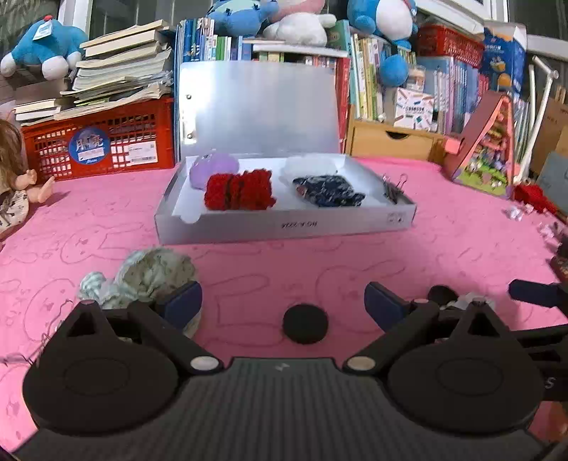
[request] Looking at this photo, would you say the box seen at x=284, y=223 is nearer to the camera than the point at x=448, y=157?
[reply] Yes
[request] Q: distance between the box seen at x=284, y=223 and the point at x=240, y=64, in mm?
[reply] Straight line: 364 millimeters.
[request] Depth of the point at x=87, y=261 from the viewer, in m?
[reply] Close to 0.222 meters.
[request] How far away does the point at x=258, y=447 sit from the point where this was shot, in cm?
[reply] 3.5 centimeters.
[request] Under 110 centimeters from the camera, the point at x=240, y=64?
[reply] Yes
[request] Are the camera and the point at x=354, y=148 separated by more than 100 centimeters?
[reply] No
